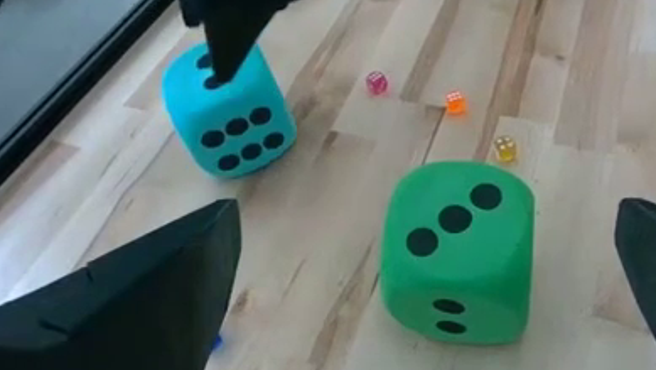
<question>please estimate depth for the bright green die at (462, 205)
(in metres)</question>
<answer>0.29</answer>
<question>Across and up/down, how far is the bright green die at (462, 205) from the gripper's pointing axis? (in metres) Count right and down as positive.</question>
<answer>(+0.03, +0.09)</answer>
